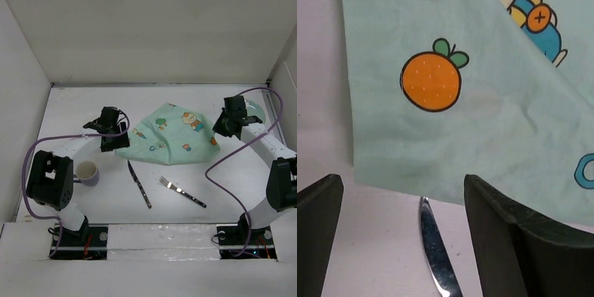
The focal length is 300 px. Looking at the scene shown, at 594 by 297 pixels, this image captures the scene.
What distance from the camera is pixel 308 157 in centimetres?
17.4

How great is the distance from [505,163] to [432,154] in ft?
0.18

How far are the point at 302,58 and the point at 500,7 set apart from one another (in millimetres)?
116

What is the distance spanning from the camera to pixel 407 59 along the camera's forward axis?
0.17 meters

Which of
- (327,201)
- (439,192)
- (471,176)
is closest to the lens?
(327,201)

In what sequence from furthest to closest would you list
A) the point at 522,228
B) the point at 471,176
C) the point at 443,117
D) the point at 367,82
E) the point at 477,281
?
the point at 477,281
the point at 443,117
the point at 367,82
the point at 471,176
the point at 522,228

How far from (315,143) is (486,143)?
0.369 ft

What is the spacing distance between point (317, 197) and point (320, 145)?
2.89 inches

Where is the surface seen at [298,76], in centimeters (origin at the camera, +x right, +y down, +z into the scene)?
(-8.2, -4.0, 15.5)

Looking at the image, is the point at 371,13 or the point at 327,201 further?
the point at 371,13

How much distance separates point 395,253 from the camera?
221mm

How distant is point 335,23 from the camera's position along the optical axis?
15.2 centimetres

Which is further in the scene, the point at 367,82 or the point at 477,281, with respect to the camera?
the point at 477,281

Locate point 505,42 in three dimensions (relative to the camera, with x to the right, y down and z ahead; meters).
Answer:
(0.036, -0.064, 0.183)

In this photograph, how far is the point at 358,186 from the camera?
19.1 cm

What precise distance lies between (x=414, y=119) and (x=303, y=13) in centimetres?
8.5

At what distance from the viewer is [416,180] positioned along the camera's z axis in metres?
0.20

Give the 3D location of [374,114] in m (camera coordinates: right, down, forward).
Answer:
(-0.043, -0.021, 0.176)

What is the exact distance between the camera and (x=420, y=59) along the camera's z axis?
0.563 ft

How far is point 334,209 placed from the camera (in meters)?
0.13

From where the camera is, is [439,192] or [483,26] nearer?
[483,26]

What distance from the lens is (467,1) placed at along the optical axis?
0.550 feet

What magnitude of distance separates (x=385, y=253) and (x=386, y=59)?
141 millimetres
